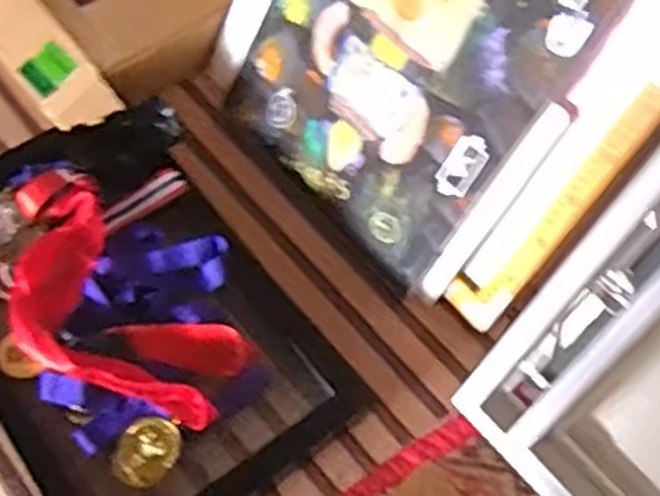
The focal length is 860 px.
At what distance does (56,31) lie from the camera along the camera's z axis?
35.55 inches

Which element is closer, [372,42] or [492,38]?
[492,38]

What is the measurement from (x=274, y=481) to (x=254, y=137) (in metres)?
0.362

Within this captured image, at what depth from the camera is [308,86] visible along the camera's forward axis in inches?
33.24

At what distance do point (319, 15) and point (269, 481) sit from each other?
0.429 metres

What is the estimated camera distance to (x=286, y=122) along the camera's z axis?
34.74 inches

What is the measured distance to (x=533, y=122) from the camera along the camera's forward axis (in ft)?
2.317

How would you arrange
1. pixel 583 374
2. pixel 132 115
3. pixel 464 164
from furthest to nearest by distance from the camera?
1. pixel 132 115
2. pixel 464 164
3. pixel 583 374

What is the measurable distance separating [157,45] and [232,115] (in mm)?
107

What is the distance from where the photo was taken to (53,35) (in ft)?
2.949

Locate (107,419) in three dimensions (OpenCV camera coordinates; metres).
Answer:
(-0.186, 0.142, 0.721)

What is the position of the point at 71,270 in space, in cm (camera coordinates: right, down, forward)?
(-23.6, 2.0, 78.0)

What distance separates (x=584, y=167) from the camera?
0.695m

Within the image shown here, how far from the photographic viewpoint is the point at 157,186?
0.829 m

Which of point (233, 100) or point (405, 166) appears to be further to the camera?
point (233, 100)

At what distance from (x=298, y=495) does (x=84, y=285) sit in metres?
0.265

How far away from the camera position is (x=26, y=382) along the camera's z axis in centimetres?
77.3

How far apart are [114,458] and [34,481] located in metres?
0.075

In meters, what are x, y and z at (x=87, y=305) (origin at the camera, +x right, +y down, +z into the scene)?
(-0.218, 0.051, 0.770)

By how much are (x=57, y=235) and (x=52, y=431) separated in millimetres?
178

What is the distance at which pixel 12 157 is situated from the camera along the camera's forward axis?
33.01 inches

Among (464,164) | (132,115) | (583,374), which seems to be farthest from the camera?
(132,115)

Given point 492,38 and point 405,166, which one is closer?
point 492,38
